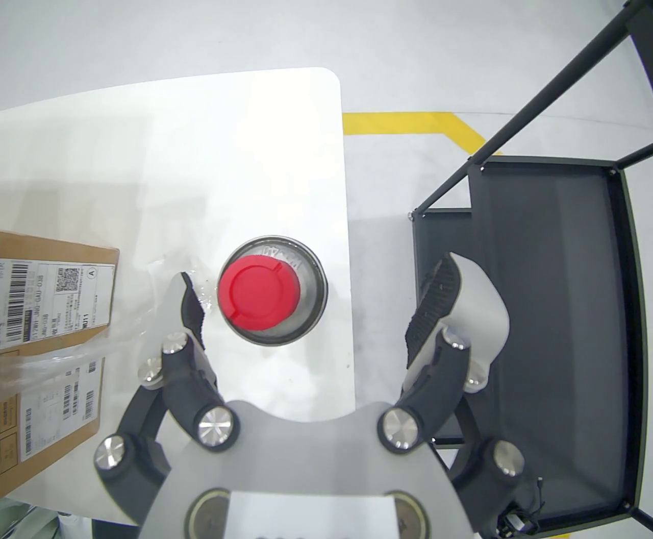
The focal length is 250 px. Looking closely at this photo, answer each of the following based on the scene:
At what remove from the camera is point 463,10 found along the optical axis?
1.052 meters

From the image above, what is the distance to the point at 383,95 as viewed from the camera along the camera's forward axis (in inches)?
40.42

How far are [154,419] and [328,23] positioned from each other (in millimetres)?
1544

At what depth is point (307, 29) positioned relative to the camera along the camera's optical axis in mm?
1070

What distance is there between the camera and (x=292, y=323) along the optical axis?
12.4 cm

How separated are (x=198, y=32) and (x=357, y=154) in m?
0.980

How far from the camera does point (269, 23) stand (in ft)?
3.534

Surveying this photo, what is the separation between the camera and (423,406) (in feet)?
0.210

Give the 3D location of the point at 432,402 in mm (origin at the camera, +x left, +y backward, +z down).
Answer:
(-32, -65, 39)

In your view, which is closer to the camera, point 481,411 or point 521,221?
point 481,411

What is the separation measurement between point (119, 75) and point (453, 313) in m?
1.644

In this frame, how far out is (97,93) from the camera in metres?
0.332

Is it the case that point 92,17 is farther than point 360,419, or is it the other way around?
point 92,17

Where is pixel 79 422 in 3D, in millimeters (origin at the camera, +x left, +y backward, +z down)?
(273, -255, 186)

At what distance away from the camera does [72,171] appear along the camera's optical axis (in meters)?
0.321

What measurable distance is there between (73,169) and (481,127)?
52.24 inches

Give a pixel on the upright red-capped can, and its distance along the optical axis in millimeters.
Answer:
[271, 291], 102 millimeters

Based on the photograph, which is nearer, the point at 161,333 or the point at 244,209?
the point at 161,333
